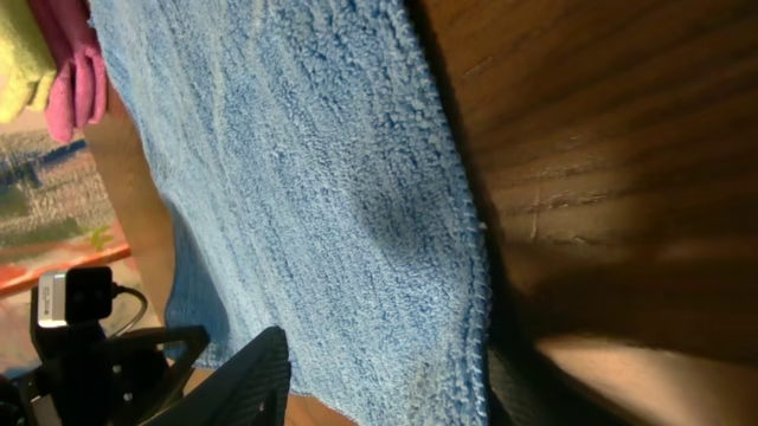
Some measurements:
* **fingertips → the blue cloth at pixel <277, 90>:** 8.6 centimeters
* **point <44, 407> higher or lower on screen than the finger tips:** lower
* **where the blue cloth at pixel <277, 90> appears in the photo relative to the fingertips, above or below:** above
